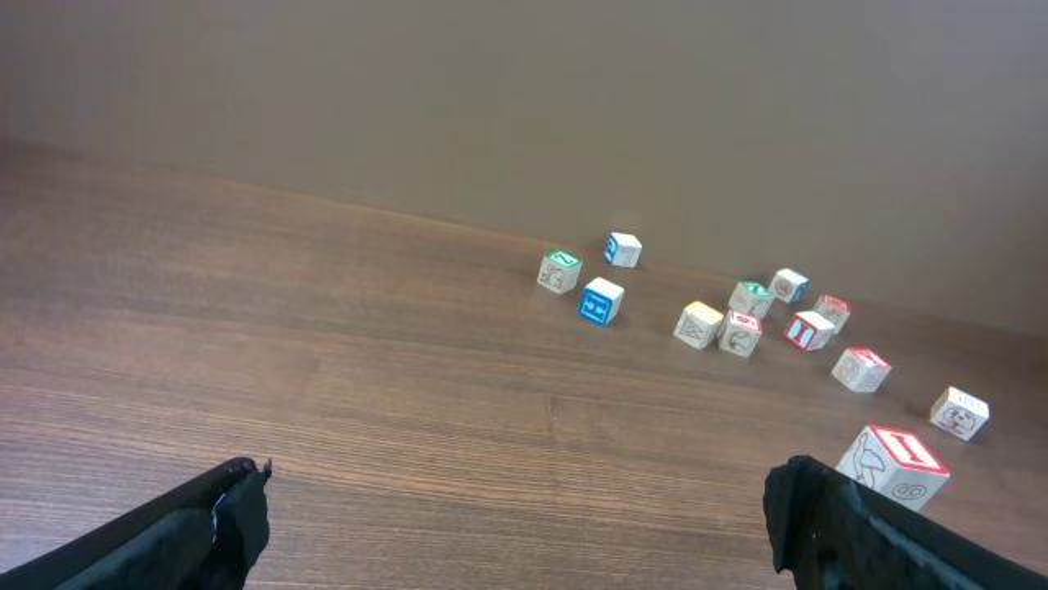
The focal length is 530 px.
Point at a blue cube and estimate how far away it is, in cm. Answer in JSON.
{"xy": [601, 302], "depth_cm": 49.0}
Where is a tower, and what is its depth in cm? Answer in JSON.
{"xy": [893, 464], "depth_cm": 27.4}
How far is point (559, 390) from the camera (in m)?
0.400
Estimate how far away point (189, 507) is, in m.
0.075
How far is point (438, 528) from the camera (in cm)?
27.7
